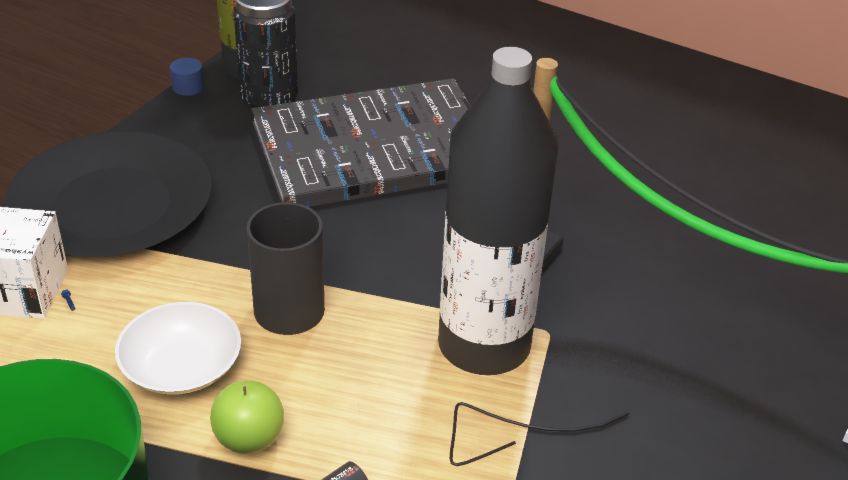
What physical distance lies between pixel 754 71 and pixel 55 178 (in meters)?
0.857

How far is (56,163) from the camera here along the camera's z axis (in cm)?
126.0

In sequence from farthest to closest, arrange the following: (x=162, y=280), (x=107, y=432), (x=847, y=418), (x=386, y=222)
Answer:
(x=386, y=222)
(x=162, y=280)
(x=847, y=418)
(x=107, y=432)

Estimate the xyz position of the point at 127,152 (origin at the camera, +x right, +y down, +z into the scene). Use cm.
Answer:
(-32.6, -9.6, 128.3)

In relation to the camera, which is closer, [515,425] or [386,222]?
[515,425]

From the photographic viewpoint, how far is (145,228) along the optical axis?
3.932ft

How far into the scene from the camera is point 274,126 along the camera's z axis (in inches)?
51.89

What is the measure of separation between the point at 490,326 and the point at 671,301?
225mm

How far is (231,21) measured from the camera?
4.514ft

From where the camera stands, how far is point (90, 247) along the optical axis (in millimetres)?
1160

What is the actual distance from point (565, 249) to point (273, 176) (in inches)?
12.96

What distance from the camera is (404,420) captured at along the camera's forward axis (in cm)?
102.2

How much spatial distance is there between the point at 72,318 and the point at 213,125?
0.333 meters

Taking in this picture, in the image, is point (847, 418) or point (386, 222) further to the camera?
point (386, 222)

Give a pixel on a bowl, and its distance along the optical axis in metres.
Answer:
(178, 347), 1.074 metres

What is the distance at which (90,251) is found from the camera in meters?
1.149

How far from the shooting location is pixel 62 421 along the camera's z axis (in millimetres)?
979

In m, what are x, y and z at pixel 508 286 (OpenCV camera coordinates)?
(0.072, 0.040, 0.996)
